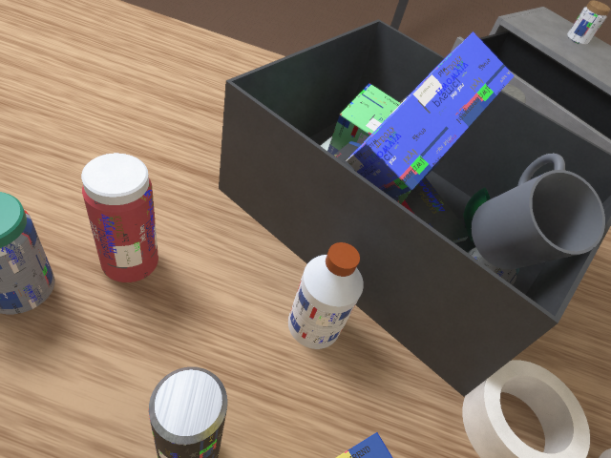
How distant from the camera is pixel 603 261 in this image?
683 millimetres

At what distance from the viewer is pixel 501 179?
2.184 feet

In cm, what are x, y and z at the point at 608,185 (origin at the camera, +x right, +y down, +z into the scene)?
(38.2, -5.5, 57.3)

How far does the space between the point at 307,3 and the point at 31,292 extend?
242.1 cm

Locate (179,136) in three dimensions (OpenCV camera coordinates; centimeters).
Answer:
(-18.8, -13.7, 67.8)

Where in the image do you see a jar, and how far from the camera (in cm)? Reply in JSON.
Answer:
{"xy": [121, 216], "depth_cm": 42.1}

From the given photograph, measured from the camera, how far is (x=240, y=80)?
0.511m

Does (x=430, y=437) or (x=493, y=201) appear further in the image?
(x=493, y=201)

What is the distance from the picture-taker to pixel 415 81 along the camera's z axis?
67.8 centimetres

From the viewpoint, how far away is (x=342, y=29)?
236.1cm

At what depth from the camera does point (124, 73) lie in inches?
29.52

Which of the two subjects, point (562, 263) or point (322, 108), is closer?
point (562, 263)

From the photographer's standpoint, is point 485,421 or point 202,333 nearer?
point 485,421

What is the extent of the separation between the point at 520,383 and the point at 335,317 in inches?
8.72

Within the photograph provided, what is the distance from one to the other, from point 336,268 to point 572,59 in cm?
113.4

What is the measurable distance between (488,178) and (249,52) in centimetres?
49.8

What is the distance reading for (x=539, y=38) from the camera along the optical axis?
124.1 cm

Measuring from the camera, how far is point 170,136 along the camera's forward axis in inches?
26.56
